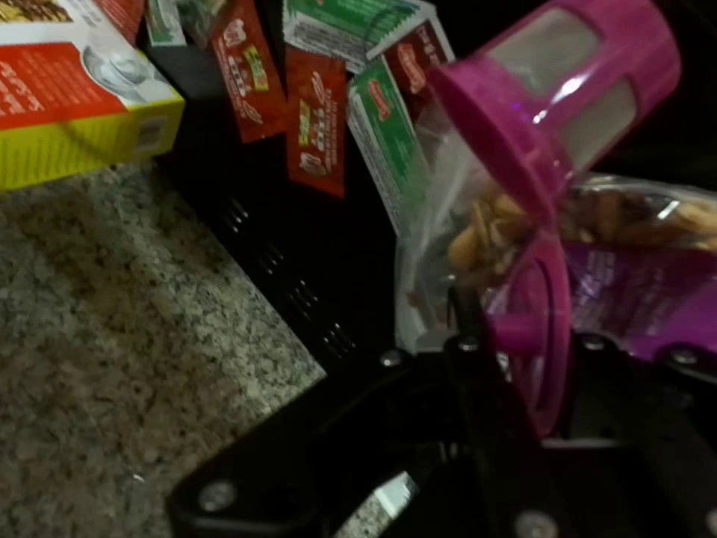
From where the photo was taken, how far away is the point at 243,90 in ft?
1.111

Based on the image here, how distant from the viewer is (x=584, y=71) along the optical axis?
0.489ft

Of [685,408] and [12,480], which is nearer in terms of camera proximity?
[685,408]

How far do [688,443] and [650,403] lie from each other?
0.011m

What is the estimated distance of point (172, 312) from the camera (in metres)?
0.454

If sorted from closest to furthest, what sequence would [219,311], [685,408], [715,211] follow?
[685,408], [715,211], [219,311]

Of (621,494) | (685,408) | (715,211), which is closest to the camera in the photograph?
(621,494)

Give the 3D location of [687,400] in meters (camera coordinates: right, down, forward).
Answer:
(0.070, 0.028, 0.111)

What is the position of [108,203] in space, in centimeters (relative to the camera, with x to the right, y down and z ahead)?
(-20.7, -5.5, 47.6)

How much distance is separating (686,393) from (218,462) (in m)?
0.094

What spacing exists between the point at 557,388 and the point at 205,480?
0.086 metres

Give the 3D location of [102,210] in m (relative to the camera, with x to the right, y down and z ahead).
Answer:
(-0.209, -0.048, 0.470)

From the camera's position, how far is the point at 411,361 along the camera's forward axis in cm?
12.5

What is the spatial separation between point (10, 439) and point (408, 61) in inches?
13.47

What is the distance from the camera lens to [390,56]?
0.864ft

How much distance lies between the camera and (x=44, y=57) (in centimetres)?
34.3

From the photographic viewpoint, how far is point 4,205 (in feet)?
1.414

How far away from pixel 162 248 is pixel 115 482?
18.7cm

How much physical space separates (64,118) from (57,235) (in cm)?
14.6

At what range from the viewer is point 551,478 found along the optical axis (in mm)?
76

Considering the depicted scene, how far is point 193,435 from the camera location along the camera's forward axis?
41.8cm

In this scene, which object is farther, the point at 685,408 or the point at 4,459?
the point at 4,459

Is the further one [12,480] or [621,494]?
[12,480]
